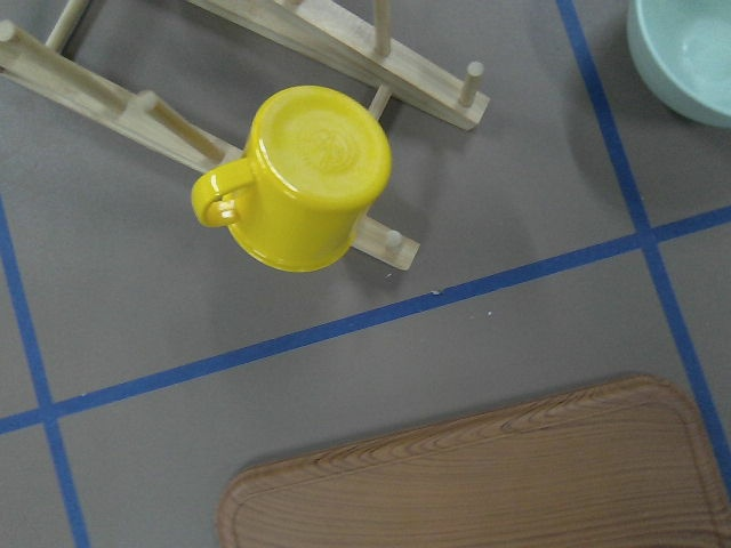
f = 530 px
> distance from pixel (276, 283) to pixel (498, 121)?
A) 178 mm B) 297 mm
A
> What depth would a depth sensor at the camera report for pixel (637, 146)?
A) 174 mm B) 90 mm C) 337 mm
C
> How far away from the viewer does pixel (123, 307) sit?
A) 194 mm B) 351 mm
B
> How far does pixel (637, 146) sit from pixel (239, 306)?
A) 591 mm B) 276 mm C) 188 mm D) 404 mm
B
> please estimate depth for pixel (729, 373)
A) 325 mm B) 697 mm
A
